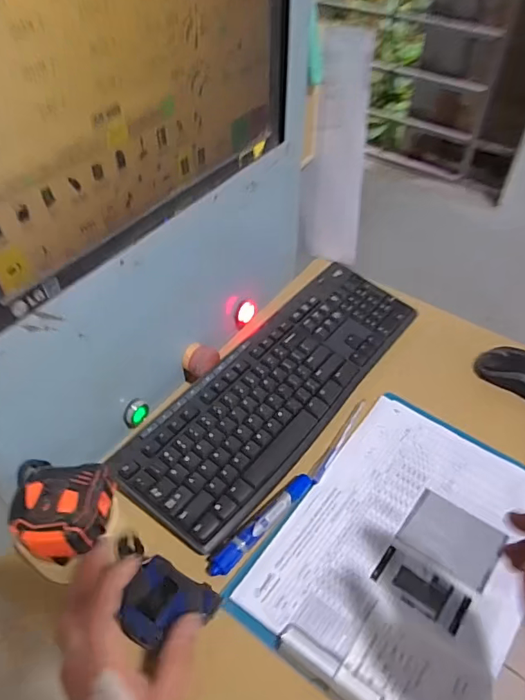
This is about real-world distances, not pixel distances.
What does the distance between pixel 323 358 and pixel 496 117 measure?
1.081 metres

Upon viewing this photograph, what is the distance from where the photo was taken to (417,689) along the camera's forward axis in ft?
1.237

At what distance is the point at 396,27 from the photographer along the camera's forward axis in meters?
2.468

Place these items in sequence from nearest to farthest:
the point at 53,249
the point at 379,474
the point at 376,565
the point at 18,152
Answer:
the point at 18,152, the point at 53,249, the point at 376,565, the point at 379,474

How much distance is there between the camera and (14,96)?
32.1cm

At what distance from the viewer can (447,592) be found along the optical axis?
43.8 centimetres

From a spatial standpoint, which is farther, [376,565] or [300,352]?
[300,352]

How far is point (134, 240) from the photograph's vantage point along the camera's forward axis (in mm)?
446

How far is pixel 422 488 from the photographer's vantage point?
51.4cm

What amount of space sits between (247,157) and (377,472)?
0.358 m

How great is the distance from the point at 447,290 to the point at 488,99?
2.060 ft

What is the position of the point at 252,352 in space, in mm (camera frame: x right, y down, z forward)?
(-12, 11, 601)

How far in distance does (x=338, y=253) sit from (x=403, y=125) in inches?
44.00

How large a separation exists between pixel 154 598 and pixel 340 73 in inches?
23.63

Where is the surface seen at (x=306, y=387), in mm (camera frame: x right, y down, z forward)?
(51, 51, 579)

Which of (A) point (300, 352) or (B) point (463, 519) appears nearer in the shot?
(B) point (463, 519)

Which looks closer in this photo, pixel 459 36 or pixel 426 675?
pixel 426 675

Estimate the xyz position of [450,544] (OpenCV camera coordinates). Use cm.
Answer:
(18.4, 19.6, 46.7)

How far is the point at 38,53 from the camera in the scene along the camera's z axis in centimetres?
32.5

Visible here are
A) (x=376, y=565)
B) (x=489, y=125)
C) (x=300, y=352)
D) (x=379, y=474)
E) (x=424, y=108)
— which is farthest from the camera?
(x=424, y=108)

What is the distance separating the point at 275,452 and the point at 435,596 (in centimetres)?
20.5

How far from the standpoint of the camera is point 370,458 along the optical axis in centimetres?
53.7

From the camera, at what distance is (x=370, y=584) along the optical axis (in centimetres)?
43.9
